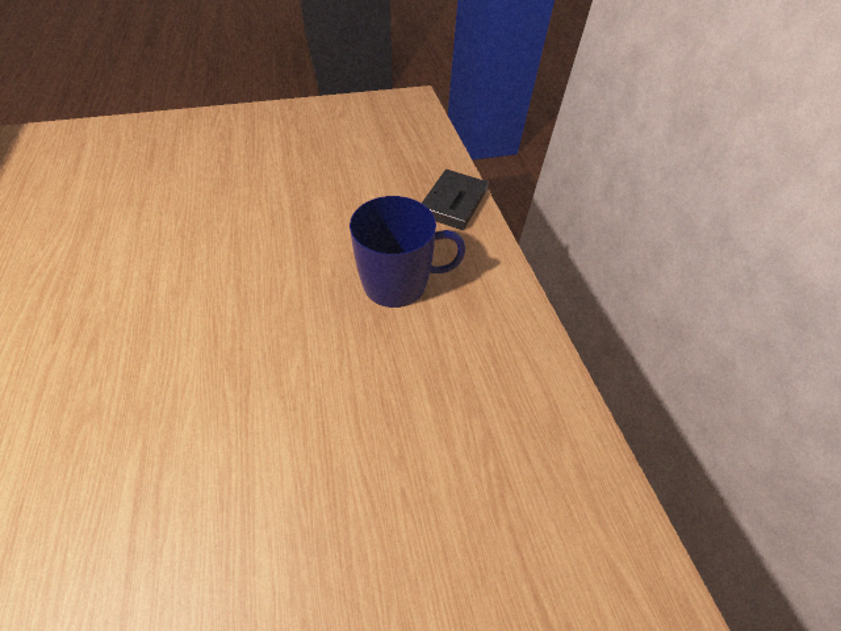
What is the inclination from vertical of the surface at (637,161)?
0 deg
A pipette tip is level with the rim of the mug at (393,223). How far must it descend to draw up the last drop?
99mm
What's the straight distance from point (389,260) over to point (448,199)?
233mm
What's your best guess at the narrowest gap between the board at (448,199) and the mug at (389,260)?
91mm
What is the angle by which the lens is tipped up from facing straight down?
36 deg
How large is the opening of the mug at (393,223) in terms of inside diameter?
97mm
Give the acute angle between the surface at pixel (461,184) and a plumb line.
89 deg
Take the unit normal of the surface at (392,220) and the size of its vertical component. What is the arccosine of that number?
88 deg
